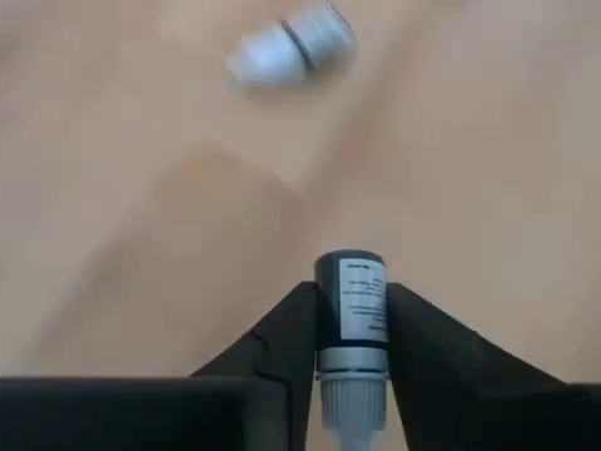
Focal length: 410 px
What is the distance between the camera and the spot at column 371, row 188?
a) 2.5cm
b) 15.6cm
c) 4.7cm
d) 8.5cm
b
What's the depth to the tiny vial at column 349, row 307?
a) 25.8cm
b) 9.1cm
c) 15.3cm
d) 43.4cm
b
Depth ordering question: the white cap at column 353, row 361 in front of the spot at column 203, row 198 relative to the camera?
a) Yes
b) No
a
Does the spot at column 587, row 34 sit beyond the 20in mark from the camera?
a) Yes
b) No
b
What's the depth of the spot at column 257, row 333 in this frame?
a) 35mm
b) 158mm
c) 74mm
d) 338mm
c
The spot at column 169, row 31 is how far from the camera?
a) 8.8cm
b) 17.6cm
b
